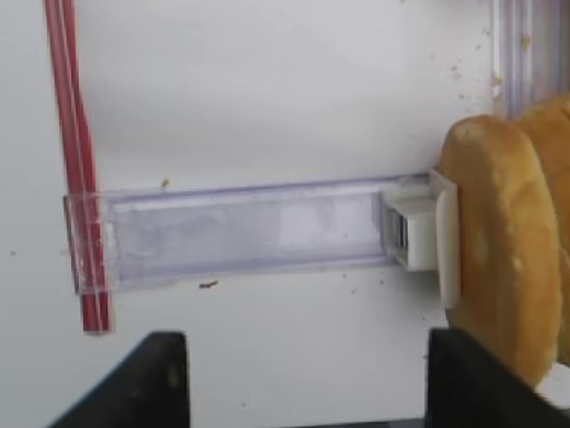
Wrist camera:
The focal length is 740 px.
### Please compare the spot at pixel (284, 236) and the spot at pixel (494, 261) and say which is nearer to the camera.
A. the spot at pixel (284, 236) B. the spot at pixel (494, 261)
B.

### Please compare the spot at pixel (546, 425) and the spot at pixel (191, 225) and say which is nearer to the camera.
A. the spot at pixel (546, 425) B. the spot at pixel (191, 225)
A.

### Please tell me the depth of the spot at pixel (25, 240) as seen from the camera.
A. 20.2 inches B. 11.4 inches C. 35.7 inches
B.

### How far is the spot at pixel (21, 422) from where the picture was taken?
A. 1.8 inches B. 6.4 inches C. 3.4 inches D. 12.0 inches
D.

